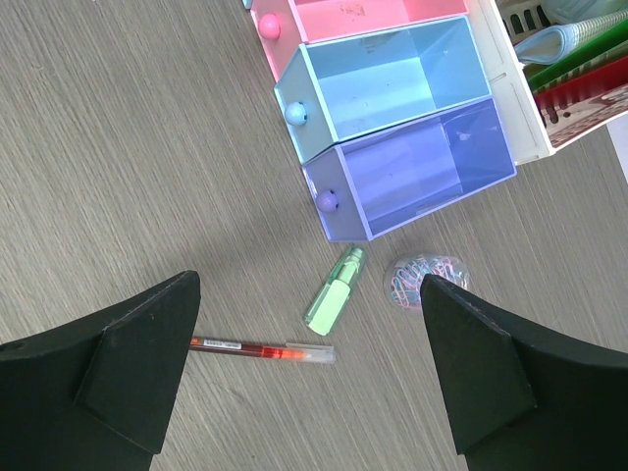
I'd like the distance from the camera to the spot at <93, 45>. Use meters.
about 0.295 m

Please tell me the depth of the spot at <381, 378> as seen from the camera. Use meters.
about 0.360 m

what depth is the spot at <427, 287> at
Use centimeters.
about 14.1 cm

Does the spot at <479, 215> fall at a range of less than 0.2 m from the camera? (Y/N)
N

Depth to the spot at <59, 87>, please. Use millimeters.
about 285 mm

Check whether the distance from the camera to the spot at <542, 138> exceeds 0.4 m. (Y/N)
N

